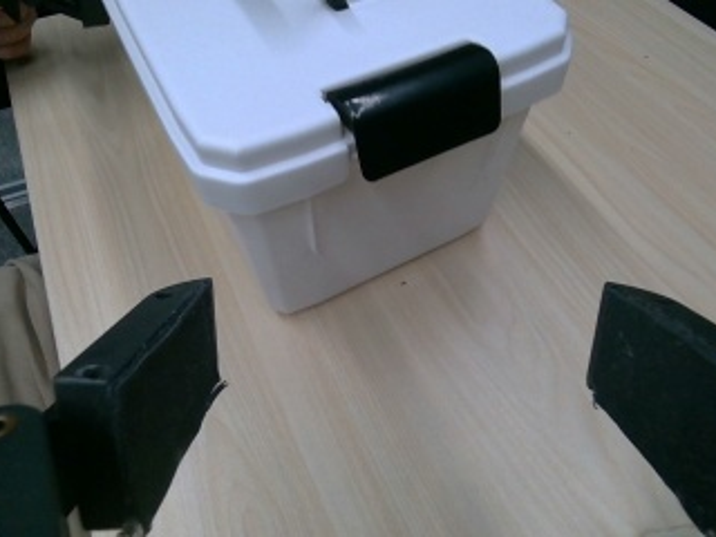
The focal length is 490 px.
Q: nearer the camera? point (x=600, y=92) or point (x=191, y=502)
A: point (x=191, y=502)
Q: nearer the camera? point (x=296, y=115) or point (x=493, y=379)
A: point (x=296, y=115)
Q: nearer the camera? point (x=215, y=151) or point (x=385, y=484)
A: point (x=215, y=151)
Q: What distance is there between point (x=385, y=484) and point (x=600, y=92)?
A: approximately 36.1 cm
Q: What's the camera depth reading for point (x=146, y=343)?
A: approximately 7.2 cm
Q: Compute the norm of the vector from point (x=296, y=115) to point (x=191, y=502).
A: approximately 19.6 cm
